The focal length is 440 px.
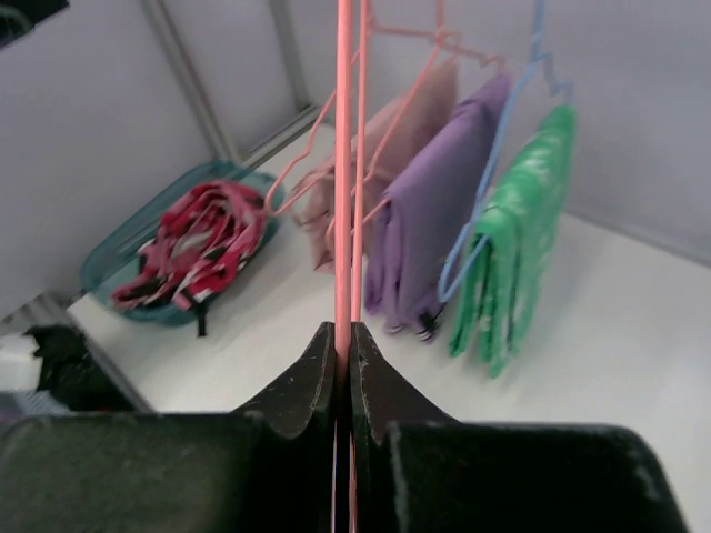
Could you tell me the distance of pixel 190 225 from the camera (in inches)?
28.91

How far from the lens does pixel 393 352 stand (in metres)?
0.655

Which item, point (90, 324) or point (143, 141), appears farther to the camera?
point (143, 141)

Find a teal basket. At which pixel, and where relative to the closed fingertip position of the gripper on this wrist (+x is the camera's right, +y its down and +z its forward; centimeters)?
(106, 259), offset (-49.6, -4.2, 71.6)

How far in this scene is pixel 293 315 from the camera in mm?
723

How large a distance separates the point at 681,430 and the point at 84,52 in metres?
1.031

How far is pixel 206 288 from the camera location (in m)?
0.665

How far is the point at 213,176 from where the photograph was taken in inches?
37.50

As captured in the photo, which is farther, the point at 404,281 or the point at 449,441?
the point at 404,281

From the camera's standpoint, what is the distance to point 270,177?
841 mm

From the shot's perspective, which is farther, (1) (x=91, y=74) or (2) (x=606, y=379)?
(1) (x=91, y=74)

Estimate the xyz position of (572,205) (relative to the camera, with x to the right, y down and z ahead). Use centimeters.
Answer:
(39.8, -11.8, 79.3)

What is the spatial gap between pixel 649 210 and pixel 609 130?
155mm

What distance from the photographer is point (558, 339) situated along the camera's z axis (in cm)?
63.2

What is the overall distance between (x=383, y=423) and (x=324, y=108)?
1104 mm

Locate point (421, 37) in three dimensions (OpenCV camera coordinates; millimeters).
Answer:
(120, -423, 784)

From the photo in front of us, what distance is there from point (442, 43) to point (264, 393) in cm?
80.7

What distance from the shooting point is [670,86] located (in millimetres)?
583

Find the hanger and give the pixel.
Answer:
[343,166]
